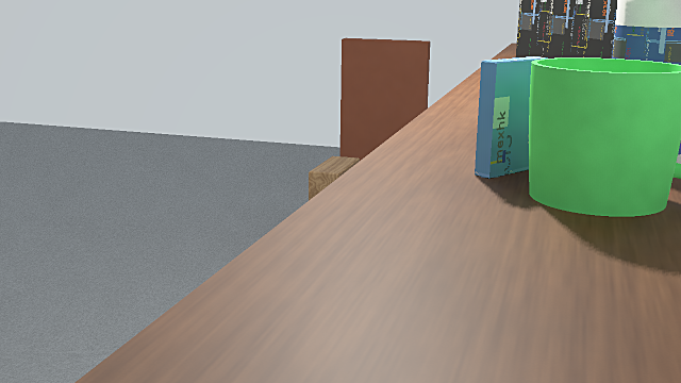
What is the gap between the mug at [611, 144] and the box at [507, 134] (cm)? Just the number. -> 2.8
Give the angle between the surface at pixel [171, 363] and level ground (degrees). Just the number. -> 0
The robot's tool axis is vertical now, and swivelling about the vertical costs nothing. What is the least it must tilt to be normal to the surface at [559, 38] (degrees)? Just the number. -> 90
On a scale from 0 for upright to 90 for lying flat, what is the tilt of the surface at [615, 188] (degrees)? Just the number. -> 5
